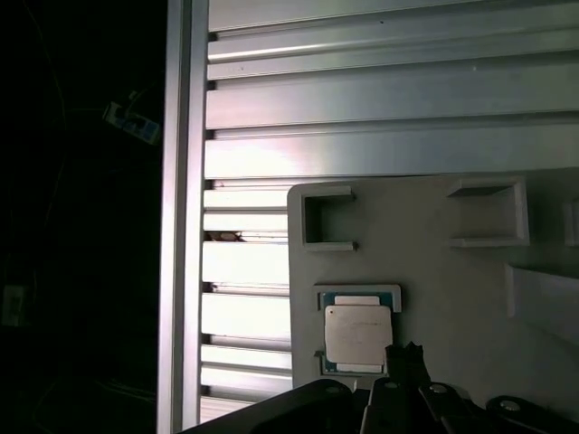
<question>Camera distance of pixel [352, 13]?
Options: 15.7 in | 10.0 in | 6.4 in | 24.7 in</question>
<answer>10.0 in</answer>
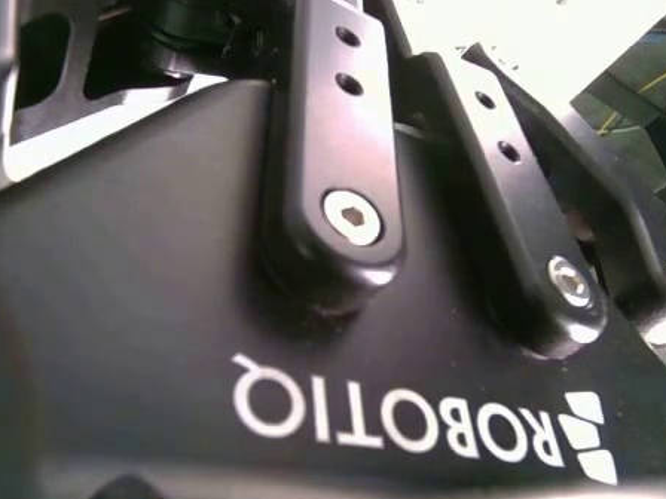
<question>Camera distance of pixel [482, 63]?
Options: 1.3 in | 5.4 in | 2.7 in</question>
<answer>5.4 in</answer>
